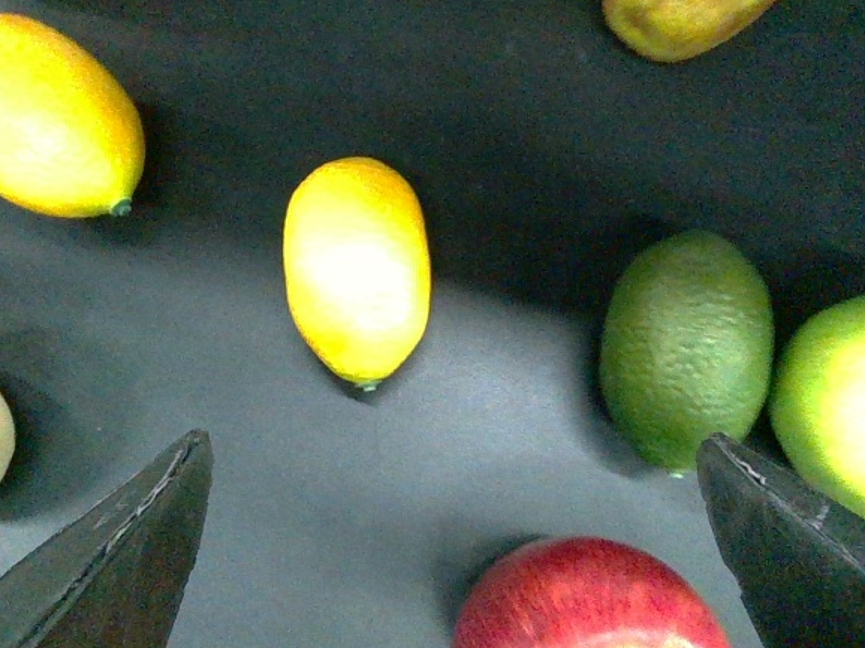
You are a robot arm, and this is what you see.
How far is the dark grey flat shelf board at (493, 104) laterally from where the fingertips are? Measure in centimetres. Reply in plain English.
Measured left/right from the fingertips, the dark grey flat shelf board at (493, 104) sits 3.3 cm right.
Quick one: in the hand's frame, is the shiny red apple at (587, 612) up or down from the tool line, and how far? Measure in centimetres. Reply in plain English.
The gripper's vertical error to the shiny red apple at (587, 612), expressed in its own frame, is 8.7 cm down.
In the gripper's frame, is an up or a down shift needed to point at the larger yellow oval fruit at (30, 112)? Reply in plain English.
In the tool frame, pointing straight at the larger yellow oval fruit at (30, 112) requires the gripper to move up.
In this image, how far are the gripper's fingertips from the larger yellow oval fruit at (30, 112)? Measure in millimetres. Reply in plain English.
The distance from the fingertips to the larger yellow oval fruit at (30, 112) is 199 mm.
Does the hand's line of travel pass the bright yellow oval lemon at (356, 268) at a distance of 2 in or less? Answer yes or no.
Yes.
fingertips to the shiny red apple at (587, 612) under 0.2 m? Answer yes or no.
Yes.
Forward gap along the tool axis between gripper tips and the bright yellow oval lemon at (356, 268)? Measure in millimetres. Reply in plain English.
In the pointing direction, the distance still to close between the jaws and the bright yellow oval lemon at (356, 268) is 111 mm.
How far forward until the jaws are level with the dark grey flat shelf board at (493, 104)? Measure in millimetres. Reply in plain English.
The along-axis distance from the fingertips to the dark grey flat shelf board at (493, 104) works out to 206 mm.
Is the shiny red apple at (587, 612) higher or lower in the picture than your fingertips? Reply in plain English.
In the picture, the shiny red apple at (587, 612) appears lower than the fingertips.
